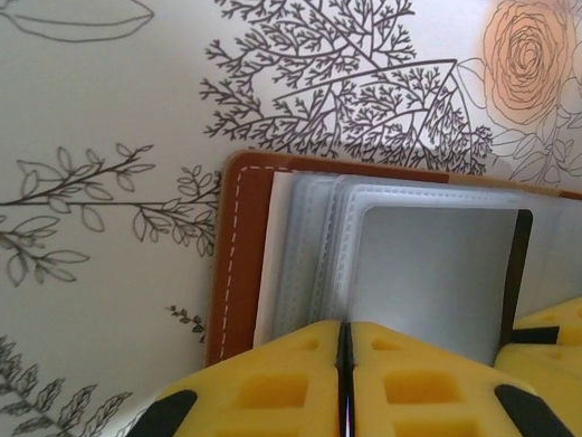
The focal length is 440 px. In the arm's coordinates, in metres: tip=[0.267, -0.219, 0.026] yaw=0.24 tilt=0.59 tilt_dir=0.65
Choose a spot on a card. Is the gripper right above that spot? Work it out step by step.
Card: at (439, 271)
Spot straight below the gripper: (315, 314)
Gap right in the image: about 0.027 m
Gap up in the image: about 0.010 m
Image right, in the arm's axes = (cos(yaw), sin(yaw)) = (cos(0.24), sin(0.24)) = (0.971, 0.238)
Image up, in the arm's axes = (-sin(yaw), cos(yaw)) = (-0.238, 0.971)
Move = gap right * image right + gap up * image up = 0.027 * (0.971, 0.238) + 0.010 * (-0.238, 0.971) = (0.024, 0.016) m
Target = tip + move = (0.267, -0.219) + (0.024, 0.016) = (0.291, -0.203) m
Distance to move = sqrt(0.024^2 + 0.016^2) = 0.029 m
Lined up (within 0.02 m)? 0.029 >= 0.02, so no
